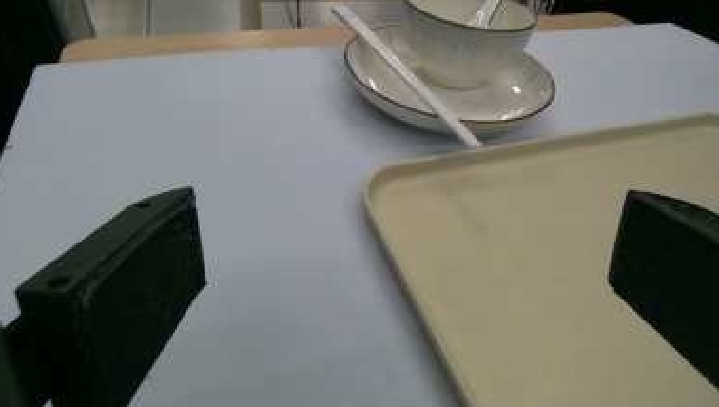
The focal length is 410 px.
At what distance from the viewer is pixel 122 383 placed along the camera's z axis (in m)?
0.065

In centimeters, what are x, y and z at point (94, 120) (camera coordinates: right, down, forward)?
(-19.4, -6.1, 30.1)

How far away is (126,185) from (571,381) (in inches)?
10.59

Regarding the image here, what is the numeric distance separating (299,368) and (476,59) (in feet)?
0.868

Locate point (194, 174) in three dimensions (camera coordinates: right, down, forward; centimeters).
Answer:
(-10.7, -1.9, 27.0)

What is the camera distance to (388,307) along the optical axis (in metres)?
0.213

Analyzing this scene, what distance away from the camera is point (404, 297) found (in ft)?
0.716

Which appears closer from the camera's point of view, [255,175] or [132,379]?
[132,379]

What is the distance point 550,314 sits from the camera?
21.7 cm

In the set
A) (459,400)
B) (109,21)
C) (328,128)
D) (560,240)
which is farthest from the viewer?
(109,21)

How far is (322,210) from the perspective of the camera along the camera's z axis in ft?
0.845

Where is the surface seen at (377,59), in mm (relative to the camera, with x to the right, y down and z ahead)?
(17, -134, 381)

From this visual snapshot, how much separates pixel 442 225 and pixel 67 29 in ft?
4.921

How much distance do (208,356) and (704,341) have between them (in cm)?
17.6

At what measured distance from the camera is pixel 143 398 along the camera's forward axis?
16.9 cm

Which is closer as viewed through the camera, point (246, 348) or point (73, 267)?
point (73, 267)

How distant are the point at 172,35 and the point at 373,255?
0.386 meters

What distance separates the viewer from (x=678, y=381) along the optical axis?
0.198 metres

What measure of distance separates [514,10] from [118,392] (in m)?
0.413

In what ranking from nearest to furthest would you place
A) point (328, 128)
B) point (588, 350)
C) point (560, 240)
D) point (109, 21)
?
point (588, 350) < point (560, 240) < point (328, 128) < point (109, 21)

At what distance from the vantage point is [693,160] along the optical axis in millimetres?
336

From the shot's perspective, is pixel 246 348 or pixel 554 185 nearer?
pixel 246 348

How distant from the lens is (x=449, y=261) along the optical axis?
232 mm
